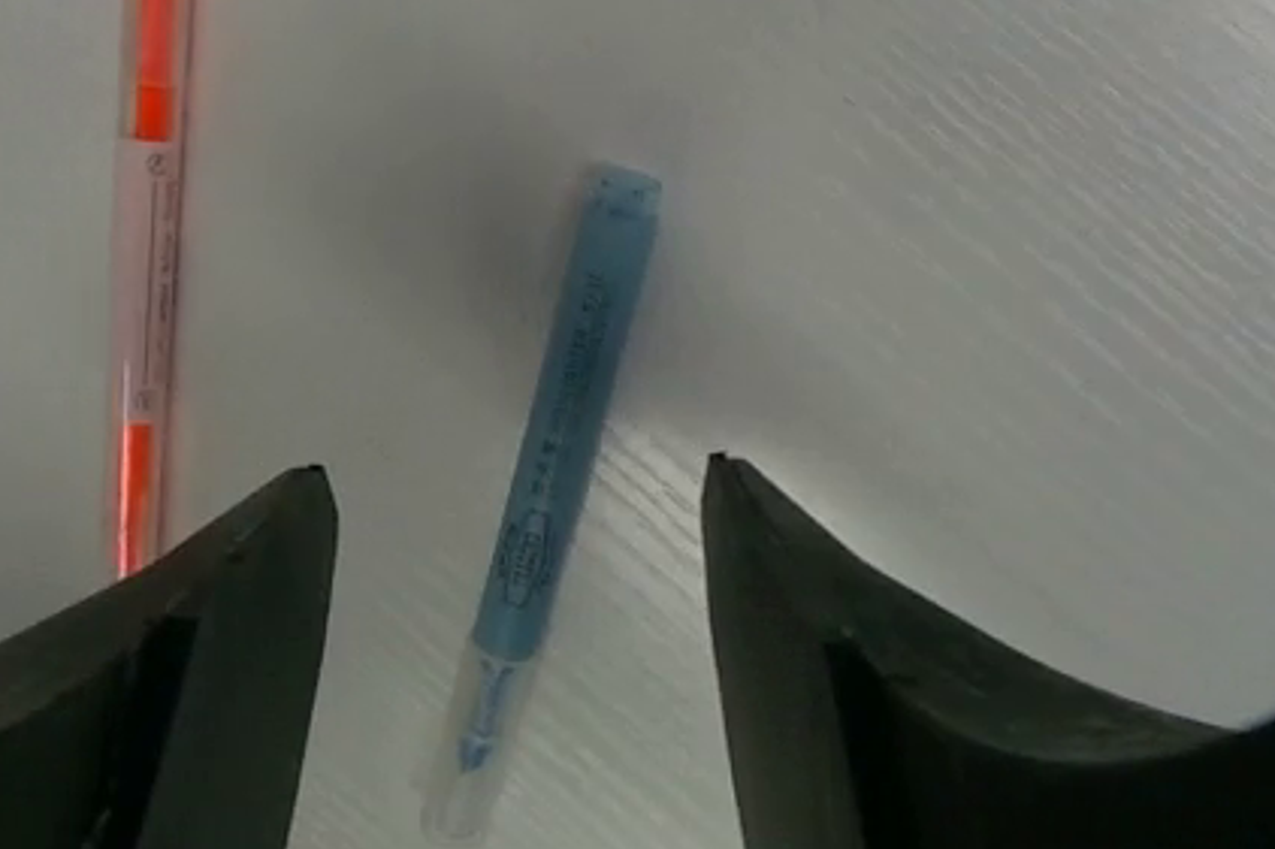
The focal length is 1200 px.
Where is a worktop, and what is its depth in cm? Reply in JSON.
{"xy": [1161, 113], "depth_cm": 15.9}
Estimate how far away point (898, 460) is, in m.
0.18
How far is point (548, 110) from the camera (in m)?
0.18
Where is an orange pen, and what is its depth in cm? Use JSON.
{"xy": [143, 173], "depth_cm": 19.2}
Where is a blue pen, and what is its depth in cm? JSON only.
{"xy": [545, 493], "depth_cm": 19.0}
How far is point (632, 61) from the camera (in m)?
0.17
